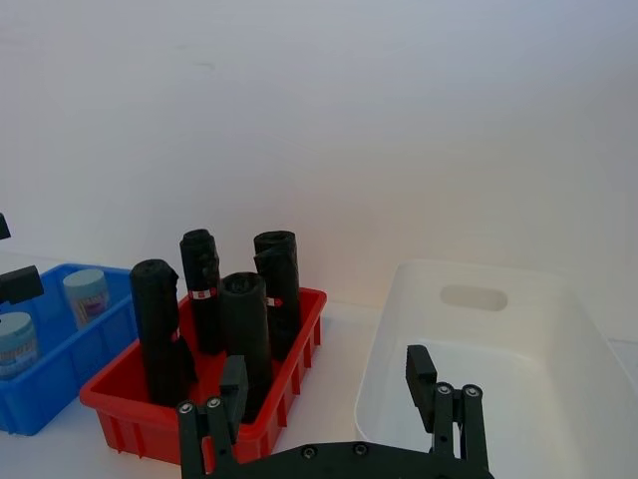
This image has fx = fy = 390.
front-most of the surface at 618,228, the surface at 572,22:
the surface at 572,22
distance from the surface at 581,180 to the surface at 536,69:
13.9 cm
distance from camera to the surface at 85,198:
68.7 cm
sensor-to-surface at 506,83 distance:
44.1 cm
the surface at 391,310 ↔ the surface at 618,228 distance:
29.3 cm
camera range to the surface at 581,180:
45.6 cm
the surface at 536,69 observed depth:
42.8 cm
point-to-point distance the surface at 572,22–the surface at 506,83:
7.9 cm
